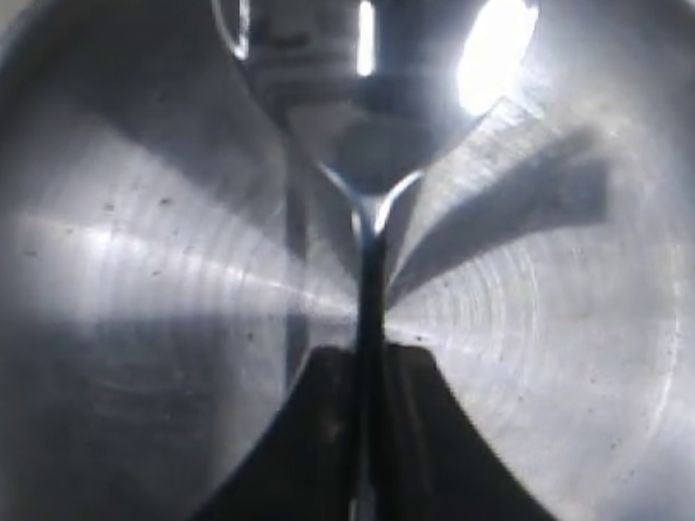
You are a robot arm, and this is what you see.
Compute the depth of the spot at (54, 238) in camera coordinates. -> 18.9 cm
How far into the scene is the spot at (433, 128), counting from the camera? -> 11.1 cm
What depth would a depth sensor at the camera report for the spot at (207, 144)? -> 18.7 cm
